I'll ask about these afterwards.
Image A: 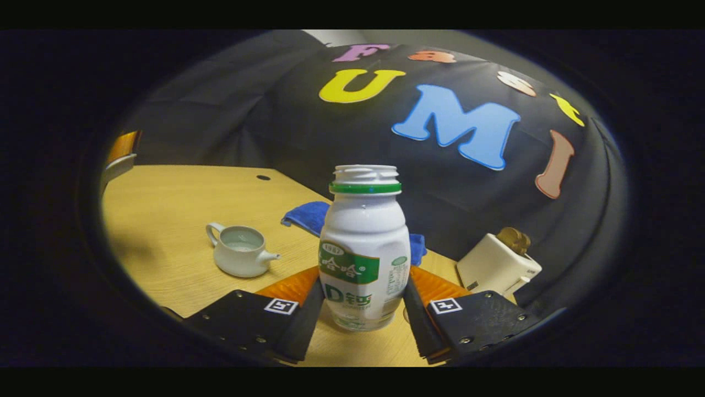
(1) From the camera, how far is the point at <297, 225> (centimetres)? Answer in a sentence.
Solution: The point at <297, 225> appears at a camera distance of 37.6 cm.
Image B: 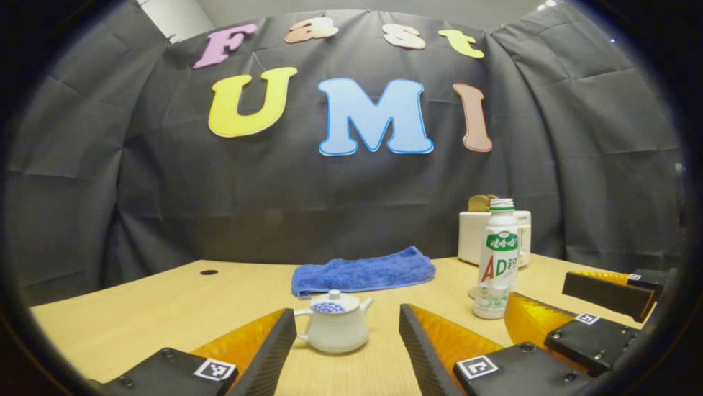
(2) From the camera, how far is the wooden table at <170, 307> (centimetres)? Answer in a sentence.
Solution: As far as I can tell, the wooden table at <170, 307> is 29.9 cm from the camera.
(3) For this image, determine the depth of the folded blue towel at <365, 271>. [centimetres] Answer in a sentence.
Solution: From where the picture was taken, the folded blue towel at <365, 271> is about 53.1 cm away.
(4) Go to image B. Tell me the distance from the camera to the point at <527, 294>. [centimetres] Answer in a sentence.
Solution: The point at <527, 294> appears at a camera distance of 32.0 cm.
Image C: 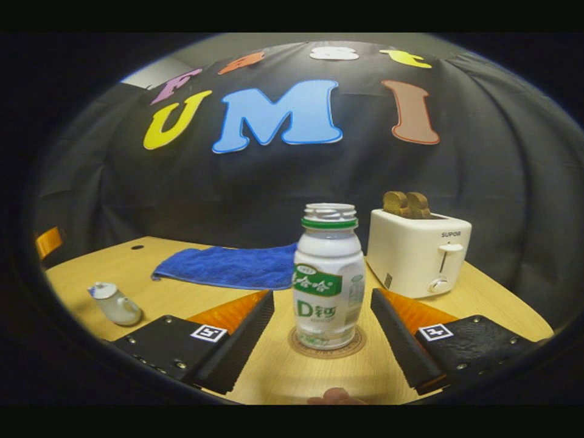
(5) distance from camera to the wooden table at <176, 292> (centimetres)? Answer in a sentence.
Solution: Looking through the camera, the wooden table at <176, 292> is about 26.4 cm away.
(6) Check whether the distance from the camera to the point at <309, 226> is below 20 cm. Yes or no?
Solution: Yes.
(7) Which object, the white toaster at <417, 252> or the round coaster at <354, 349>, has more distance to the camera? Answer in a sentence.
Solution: Between the white toaster at <417, 252> and the round coaster at <354, 349>, the more distant from the lens is the white toaster.
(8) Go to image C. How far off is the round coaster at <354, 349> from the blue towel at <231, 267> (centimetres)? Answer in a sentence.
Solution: From the blue towel at <231, 267> to the round coaster at <354, 349> it is 27.6 cm.
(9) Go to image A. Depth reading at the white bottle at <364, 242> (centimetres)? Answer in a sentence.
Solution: Relative to the camera, the white bottle at <364, 242> sits at a depth of 8.3 cm.
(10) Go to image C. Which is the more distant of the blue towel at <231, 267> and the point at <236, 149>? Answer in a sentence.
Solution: Of the blue towel at <231, 267> and the point at <236, 149>, the one with the larger depth is the point at <236, 149>.
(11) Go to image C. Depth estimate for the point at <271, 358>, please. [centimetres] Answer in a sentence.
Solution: Measured from the camera, the point at <271, 358> is 14.4 cm away.
